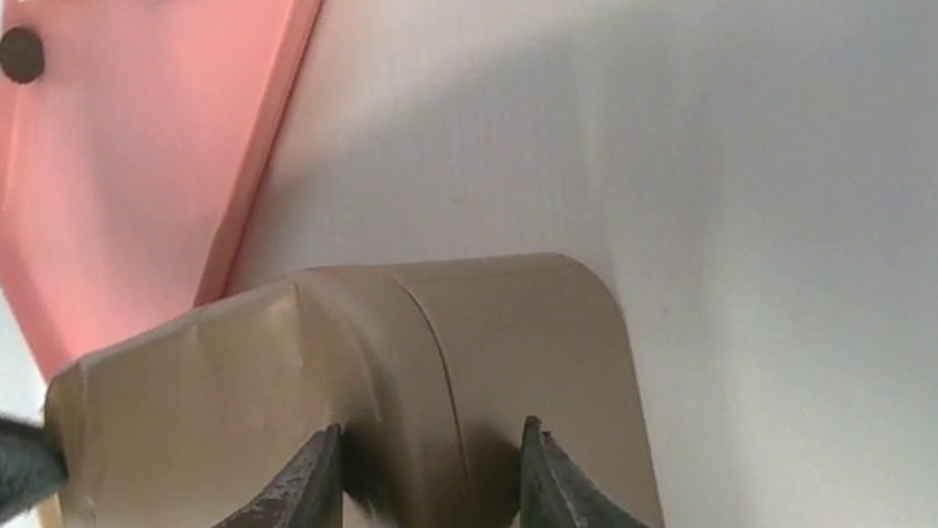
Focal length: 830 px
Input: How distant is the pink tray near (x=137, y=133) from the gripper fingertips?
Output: approximately 9.5 inches
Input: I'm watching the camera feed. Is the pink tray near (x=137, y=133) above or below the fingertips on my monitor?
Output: above
